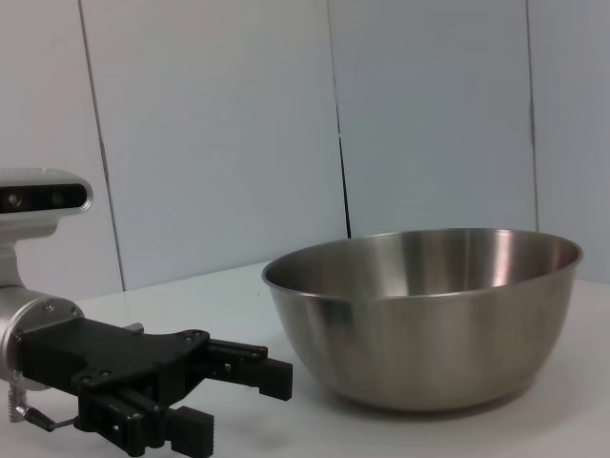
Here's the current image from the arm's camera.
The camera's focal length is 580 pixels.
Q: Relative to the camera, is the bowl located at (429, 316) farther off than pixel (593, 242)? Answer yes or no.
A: no
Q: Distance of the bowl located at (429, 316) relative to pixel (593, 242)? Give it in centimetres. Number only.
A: 39
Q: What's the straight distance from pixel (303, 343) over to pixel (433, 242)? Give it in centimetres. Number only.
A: 18
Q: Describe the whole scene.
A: A shiny metal bowl sits on a white surface, with pale wall panels behind it. On the left, a black two-fingered gripper on a light-coloured robot arm reaches in, with a camera-like device above it.
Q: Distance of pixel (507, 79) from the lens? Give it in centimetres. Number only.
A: 67
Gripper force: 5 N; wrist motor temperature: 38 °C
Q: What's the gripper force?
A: The gripper force is 5 N.
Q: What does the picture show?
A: A black robot gripper next to a metal bowl on a white surface.
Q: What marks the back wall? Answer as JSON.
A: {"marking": "dark, near-vertical seams between panels"}
